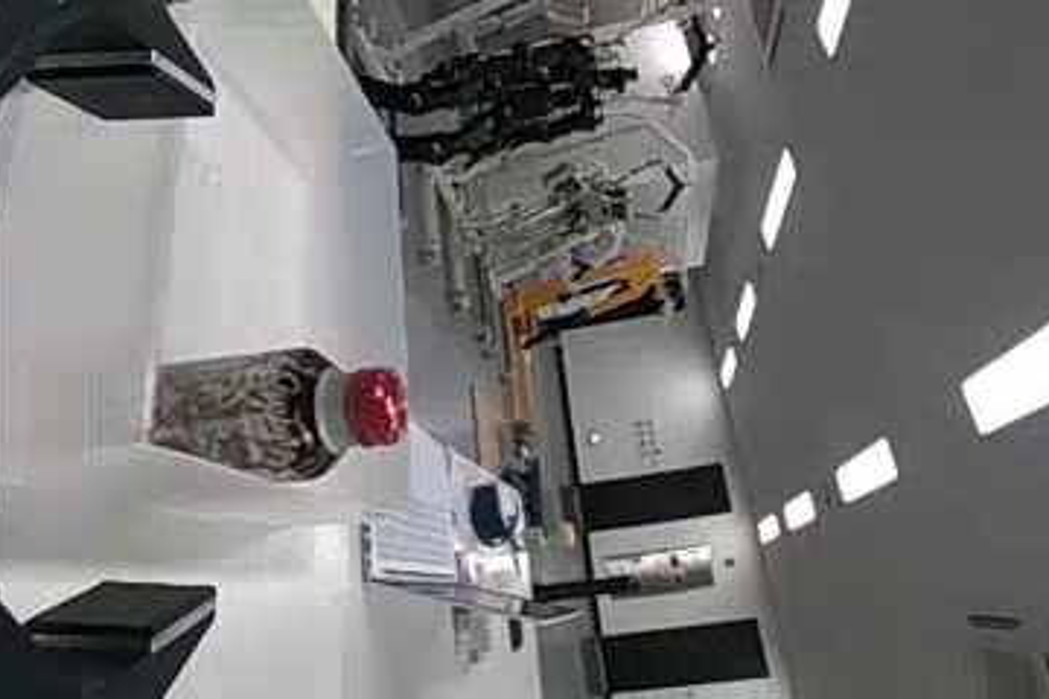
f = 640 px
> Does the red cap at (x=377, y=409) have a width below 7.2 cm?
Yes.
> To move the red cap at (x=377, y=409) onto the spot where the bottle at (x=266, y=415) is, which way and how far in camera left/right, up/down and forward/back? Round it.
5 cm left / 0 cm down / 1 cm back.
